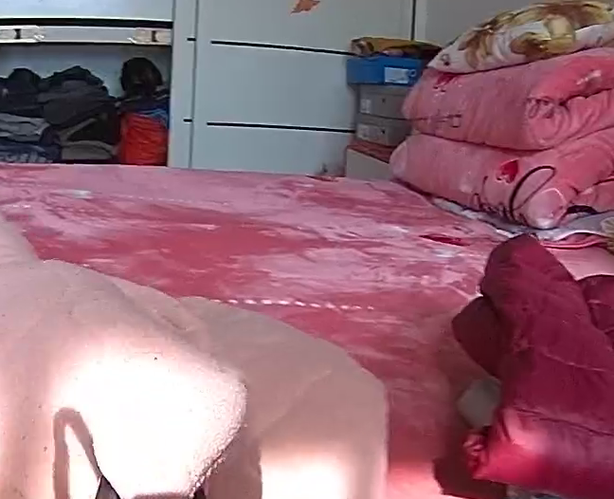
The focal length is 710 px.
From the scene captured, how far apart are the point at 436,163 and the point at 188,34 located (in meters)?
1.245

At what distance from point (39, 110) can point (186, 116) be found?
20.95 inches

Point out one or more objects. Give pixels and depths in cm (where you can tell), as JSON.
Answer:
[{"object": "large pale pink quilted garment", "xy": [26, 339]}, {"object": "bed", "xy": [291, 234], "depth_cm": 98.3}]

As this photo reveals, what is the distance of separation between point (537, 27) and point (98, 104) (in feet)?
5.619

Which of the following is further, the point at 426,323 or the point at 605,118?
the point at 605,118

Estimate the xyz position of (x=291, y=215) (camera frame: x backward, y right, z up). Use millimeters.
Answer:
(-1121, -24, 53)

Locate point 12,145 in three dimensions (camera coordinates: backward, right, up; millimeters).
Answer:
(-2265, -996, 375)

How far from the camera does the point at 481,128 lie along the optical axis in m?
1.276

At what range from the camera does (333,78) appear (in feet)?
8.191

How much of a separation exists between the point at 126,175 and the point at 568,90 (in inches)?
33.07

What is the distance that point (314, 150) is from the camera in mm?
2545

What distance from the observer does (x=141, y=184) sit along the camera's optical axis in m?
1.244

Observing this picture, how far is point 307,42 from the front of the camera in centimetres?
243.4

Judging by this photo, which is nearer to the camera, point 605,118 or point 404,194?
point 605,118

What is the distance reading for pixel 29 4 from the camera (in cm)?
217.1

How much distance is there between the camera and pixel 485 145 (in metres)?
1.291

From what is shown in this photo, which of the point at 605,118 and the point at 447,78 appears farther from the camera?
the point at 447,78

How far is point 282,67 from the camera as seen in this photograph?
7.993 feet
